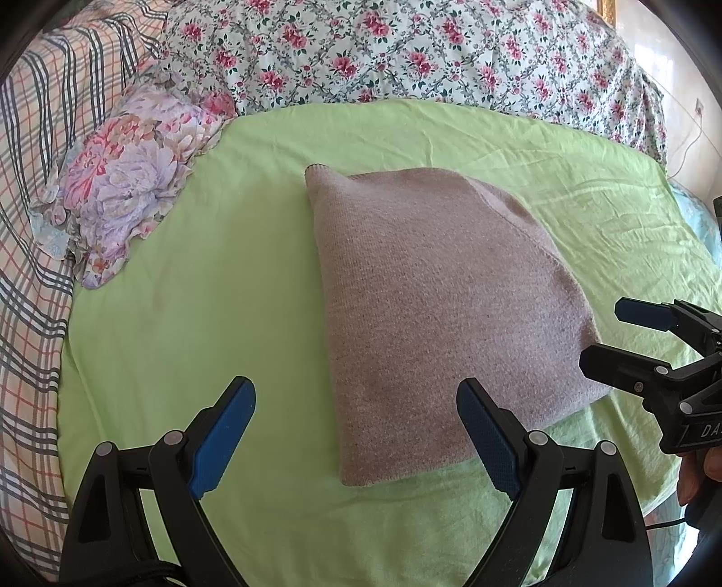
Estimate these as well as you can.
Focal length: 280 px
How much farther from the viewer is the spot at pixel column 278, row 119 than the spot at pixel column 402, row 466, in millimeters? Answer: 283 millimeters
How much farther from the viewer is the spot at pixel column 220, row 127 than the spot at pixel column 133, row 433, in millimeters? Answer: 265 millimeters
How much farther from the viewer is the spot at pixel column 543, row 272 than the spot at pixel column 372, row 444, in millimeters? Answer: 51 millimeters
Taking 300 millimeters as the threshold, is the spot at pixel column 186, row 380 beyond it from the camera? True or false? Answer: false
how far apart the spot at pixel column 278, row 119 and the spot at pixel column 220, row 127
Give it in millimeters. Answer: 130 millimeters
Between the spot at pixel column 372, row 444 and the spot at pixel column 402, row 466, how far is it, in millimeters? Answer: 23 millimeters
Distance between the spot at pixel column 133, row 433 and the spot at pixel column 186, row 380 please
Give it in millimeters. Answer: 79 millimeters
